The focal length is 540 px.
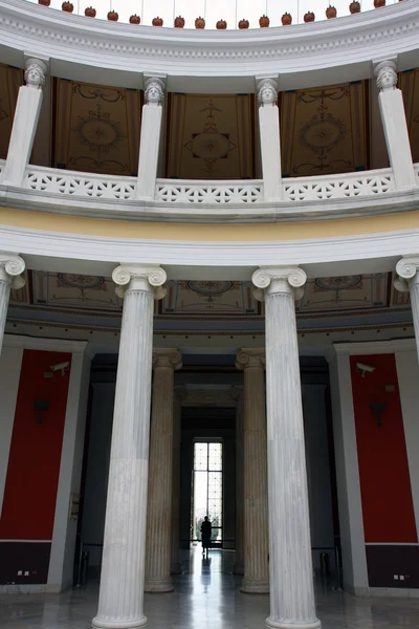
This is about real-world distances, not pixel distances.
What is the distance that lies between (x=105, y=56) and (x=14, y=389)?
685cm

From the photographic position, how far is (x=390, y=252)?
26.7 ft

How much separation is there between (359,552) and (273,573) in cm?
440

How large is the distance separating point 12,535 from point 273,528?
5982 millimetres

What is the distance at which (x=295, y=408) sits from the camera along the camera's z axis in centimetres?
767

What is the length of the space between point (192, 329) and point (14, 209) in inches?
205

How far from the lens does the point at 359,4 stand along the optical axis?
9594 millimetres

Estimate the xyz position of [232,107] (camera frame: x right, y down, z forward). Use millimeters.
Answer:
(449, -4128, 10797)

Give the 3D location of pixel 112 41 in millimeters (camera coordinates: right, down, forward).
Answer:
(-1746, -4917, 9750)

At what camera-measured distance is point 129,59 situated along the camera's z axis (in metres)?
9.78

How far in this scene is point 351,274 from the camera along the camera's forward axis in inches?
340

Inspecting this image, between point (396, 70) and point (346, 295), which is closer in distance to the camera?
point (396, 70)

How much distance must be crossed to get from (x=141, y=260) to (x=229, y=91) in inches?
159

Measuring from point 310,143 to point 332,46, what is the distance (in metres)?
2.21

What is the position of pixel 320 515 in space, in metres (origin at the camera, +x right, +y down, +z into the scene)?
(2.92, 5.30, 14.29)

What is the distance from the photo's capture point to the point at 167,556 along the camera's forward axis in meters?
10.8

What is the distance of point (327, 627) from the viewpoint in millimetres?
7598

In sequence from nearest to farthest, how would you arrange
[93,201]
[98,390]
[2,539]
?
[93,201] < [2,539] < [98,390]

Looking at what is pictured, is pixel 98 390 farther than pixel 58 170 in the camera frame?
Yes

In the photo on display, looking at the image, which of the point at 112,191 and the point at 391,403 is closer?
the point at 112,191

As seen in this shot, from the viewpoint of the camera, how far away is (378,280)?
10812mm

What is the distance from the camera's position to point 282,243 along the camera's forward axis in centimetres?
848

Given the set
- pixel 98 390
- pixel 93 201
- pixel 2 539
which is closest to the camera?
pixel 93 201
